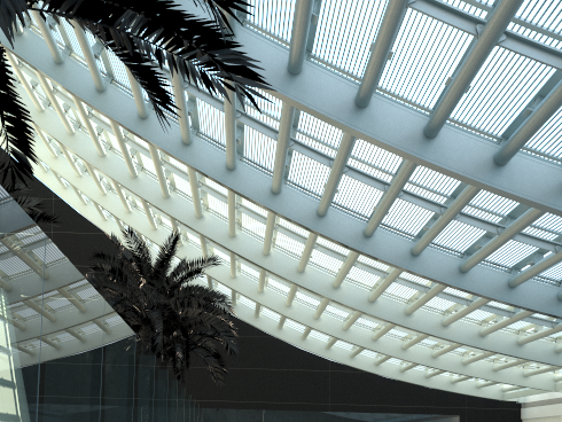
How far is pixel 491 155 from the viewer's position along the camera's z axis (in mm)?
12983

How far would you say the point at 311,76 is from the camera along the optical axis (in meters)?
13.1

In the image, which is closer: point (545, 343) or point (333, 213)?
point (333, 213)

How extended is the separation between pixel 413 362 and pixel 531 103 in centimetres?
1974

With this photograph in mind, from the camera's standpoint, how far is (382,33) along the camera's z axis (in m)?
10.9

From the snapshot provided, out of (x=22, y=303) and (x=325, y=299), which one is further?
(x=325, y=299)

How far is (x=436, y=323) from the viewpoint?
24717 millimetres

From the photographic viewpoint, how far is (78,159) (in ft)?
103

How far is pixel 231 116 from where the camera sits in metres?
16.1

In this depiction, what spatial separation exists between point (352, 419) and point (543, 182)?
77.6ft

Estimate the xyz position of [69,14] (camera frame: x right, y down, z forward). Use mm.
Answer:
(-1731, -1585, 8438)

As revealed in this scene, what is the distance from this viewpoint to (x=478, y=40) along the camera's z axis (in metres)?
10.2

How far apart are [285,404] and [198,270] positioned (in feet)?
44.2

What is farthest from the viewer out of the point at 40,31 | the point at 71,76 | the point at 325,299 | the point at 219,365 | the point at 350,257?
the point at 219,365

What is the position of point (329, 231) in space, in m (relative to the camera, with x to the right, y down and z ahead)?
(0.91, 0.39, 18.90)

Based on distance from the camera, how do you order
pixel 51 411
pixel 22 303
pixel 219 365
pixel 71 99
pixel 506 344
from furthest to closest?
pixel 219 365 → pixel 506 344 → pixel 71 99 → pixel 51 411 → pixel 22 303

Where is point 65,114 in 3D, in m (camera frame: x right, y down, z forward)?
(-5.10, -2.26, 24.16)

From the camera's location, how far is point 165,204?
2512 centimetres

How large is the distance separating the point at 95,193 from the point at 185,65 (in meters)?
23.3

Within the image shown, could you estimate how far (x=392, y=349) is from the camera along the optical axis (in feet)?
100

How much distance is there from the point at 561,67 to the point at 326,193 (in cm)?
757

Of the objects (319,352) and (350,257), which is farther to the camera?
(319,352)

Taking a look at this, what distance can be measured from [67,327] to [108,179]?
21.6 metres
